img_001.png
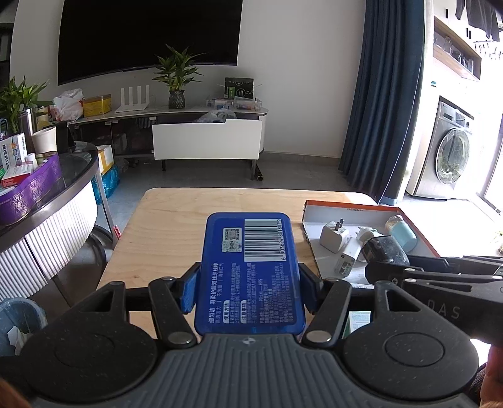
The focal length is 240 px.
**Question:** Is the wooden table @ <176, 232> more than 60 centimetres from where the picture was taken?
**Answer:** No

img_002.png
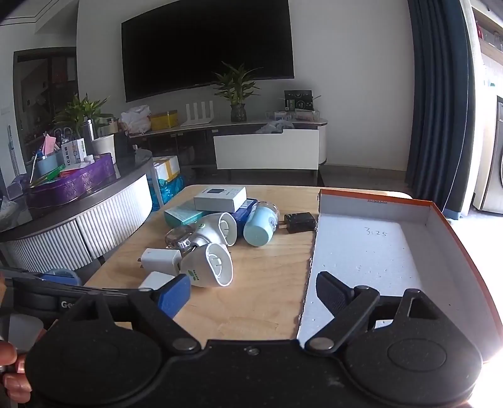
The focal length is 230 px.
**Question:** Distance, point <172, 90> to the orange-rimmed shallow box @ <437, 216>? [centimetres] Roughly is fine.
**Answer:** 178 centimetres

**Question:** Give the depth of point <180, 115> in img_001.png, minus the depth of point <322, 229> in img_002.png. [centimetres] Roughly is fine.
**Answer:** 81 centimetres

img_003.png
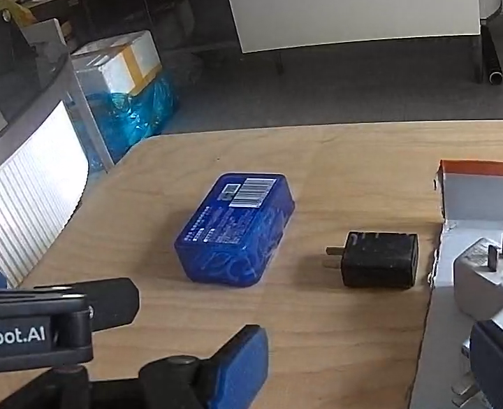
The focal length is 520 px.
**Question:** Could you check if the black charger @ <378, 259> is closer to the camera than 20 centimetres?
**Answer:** No

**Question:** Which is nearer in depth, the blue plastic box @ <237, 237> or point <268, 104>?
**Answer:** The blue plastic box @ <237, 237>

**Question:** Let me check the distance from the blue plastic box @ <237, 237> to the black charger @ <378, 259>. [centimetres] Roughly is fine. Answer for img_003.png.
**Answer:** 9 centimetres

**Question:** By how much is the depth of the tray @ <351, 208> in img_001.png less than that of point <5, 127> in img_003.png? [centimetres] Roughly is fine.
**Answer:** 15 centimetres

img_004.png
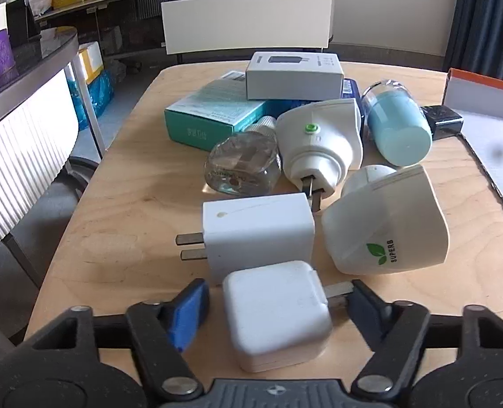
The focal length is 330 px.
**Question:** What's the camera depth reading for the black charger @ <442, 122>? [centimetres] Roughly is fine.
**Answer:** 25 centimetres

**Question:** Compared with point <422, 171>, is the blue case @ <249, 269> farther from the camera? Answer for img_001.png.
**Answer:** No

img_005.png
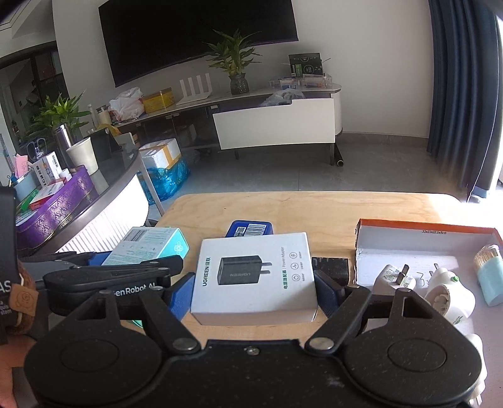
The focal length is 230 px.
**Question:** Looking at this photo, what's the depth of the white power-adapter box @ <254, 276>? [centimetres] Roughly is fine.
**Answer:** 12 centimetres

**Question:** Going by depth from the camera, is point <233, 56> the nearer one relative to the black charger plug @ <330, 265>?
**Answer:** No

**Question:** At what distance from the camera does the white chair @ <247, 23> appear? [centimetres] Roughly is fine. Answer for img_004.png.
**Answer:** 100 centimetres

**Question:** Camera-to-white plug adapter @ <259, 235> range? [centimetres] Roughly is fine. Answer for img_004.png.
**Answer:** 14 centimetres

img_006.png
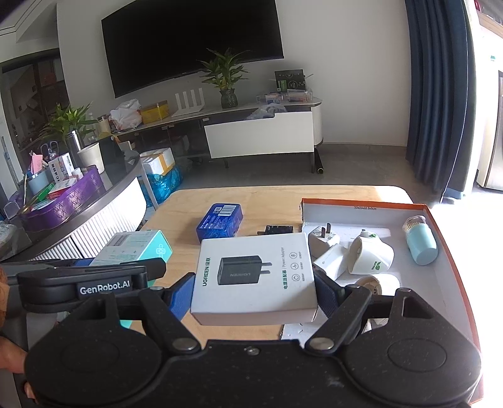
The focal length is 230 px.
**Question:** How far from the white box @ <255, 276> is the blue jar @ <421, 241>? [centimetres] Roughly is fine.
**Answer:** 28 centimetres

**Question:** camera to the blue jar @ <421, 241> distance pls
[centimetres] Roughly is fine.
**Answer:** 27 centimetres

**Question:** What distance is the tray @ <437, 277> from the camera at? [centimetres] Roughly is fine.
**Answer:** 25 centimetres

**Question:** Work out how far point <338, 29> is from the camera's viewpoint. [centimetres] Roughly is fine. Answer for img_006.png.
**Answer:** 103 centimetres

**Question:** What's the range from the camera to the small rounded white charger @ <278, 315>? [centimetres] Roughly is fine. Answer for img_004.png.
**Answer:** 12 centimetres

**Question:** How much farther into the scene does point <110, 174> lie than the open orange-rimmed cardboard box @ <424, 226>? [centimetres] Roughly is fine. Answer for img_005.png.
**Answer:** 29 centimetres

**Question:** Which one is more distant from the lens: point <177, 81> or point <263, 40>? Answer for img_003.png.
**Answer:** Point <177, 81>

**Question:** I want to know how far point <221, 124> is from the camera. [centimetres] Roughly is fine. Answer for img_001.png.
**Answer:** 112 centimetres

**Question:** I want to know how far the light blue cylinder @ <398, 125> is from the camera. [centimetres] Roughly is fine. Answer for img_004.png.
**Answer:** 21 centimetres

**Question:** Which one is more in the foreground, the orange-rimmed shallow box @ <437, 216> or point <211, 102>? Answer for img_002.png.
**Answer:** The orange-rimmed shallow box @ <437, 216>

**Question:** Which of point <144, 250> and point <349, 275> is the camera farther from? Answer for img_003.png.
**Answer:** Point <144, 250>

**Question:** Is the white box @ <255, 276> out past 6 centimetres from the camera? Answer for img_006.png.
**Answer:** Yes

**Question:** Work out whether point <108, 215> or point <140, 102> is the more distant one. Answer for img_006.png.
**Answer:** Point <140, 102>

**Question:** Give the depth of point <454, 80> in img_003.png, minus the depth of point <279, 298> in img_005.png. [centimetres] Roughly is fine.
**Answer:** 115 centimetres

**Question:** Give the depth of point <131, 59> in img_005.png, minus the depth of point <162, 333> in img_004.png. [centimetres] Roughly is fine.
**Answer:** 113 centimetres

